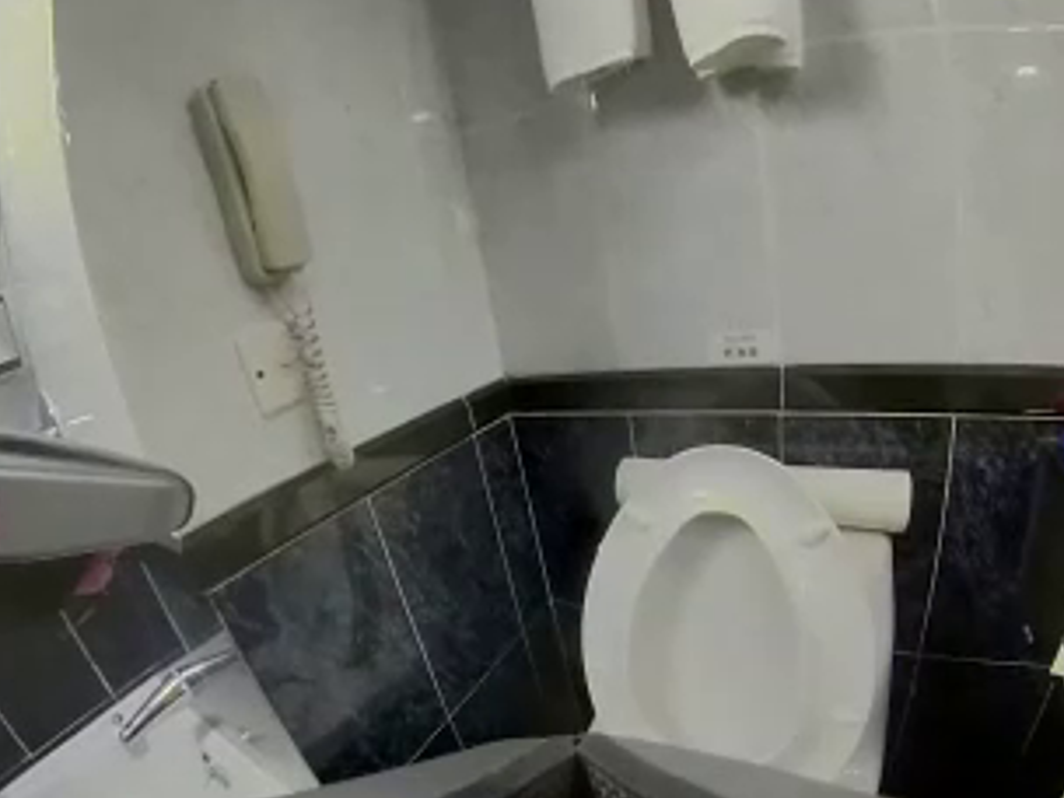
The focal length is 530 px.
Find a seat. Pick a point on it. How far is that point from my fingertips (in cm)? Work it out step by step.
Where the fingertips would meet: at (542, 715), depth ≈ 10.7 cm
Seat: at (740, 600), depth ≈ 59.6 cm
Forward = object depth - fingertip depth = 59.6 - 10.7 = 48.9 cm
Right of the fingertips ≈ 20.1 cm
Down from the fingertips ≈ 10.4 cm
Distance = sqrt(forward^2 + right^2 + down^2) = sqrt(48.9^2 + 20.1^2 + 10.4^2) = 53.9 cm
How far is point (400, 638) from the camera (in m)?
0.72
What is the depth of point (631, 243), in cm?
70.3
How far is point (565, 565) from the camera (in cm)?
103.0
